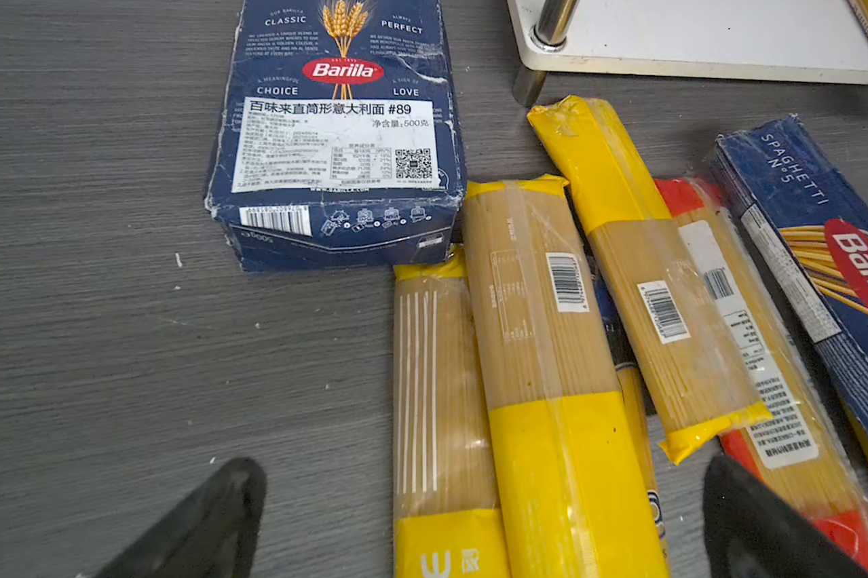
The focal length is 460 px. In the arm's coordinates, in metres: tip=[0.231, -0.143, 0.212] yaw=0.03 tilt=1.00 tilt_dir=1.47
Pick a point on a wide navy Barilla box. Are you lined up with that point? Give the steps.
Wide navy Barilla box: at (334, 185)
Where the gripper would land if it went straight down: (406, 498)
Gap right in the image ≈ -0.054 m
Gap up in the image ≈ 0.147 m
Image right, in the arm's axes = (cos(yaw), sin(yaw)) = (cos(0.03), sin(0.03)) = (1.000, 0.030)
Image up, in the arm's axes = (-sin(yaw), cos(yaw)) = (-0.030, 1.000)
Move = gap right · image right + gap up · image up = -0.054 · (1.000, 0.030) + 0.147 · (-0.030, 1.000) = (-0.058, 0.145) m
Target = tip + move = (0.231, -0.143) + (-0.058, 0.145) = (0.173, 0.002) m
Length of the move = √((-0.058)² + 0.145²) = 0.156 m
Lined up (within 0.02 m)? 0.156 ≥ 0.02, so no
